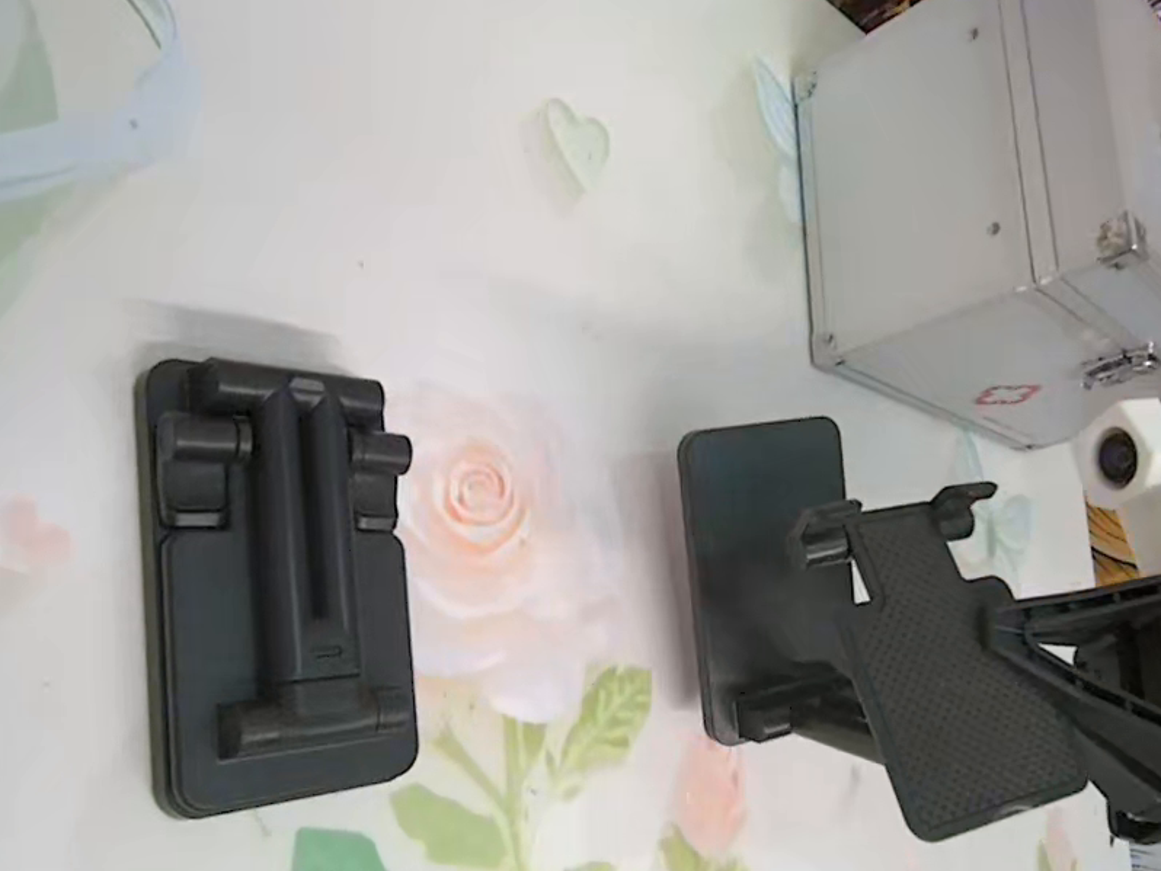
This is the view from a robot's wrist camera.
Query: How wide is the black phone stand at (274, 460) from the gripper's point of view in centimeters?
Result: 6.9 centimeters
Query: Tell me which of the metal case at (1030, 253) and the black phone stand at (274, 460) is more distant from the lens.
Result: The metal case
